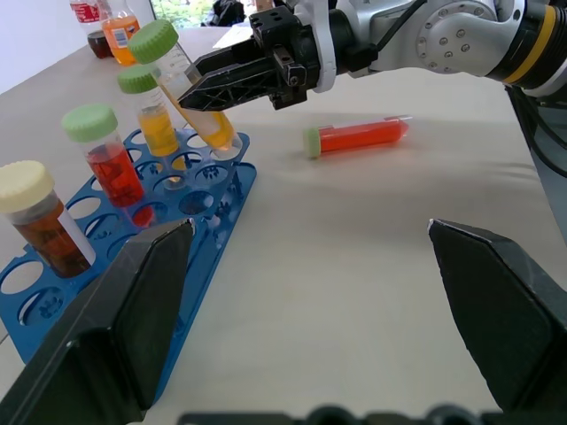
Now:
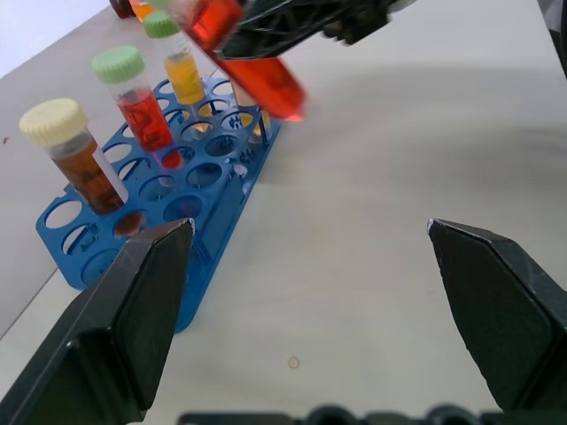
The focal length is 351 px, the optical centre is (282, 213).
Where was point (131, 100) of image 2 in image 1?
[102, 157]
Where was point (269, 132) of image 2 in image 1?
[244, 185]
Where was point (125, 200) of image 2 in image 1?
[92, 262]
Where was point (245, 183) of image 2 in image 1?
[220, 239]
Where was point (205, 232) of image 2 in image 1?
hidden
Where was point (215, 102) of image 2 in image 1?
[189, 154]
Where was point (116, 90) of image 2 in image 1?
[87, 148]
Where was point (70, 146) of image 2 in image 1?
[34, 211]
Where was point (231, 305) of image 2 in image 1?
[205, 374]
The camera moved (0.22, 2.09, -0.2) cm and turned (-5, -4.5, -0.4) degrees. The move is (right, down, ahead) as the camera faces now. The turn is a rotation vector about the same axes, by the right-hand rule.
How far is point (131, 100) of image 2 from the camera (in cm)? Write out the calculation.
In image 1: (102, 157)
Lens distortion: small
Without the rotation = (102, 157) rotated by (5, 4.5, 0.4) degrees = (133, 127)
Parallax in y = 127 − 100 = 27 px
Pixels from centre = 127 − 213 = -86 px
Depth = (focal length × move down − pixels from centre × move ahead) / parallax = (351 × 2.09 − (-86) × (-0.2)) / 27 = (733.59 − 17.2) / 27 = 716.39 / 27 = 26.5 cm
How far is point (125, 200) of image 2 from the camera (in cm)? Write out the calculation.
In image 1: (92, 262)
Lens distortion: small
Without the rotation = (92, 262) rotated by (5, 4.5, 0.4) degrees = (127, 229)
Parallax in y = 229 − 200 = 29 px
Pixels from centre = 229 − 213 = 16 px
Depth = (focal length × move down − pixels from centre × move ahead) / parallax = (351 × 2.09 − 16 × (-0.2)) / 29 = (733.59 − (-3.2)) / 29 = 736.79 / 29 = 25.4 cm
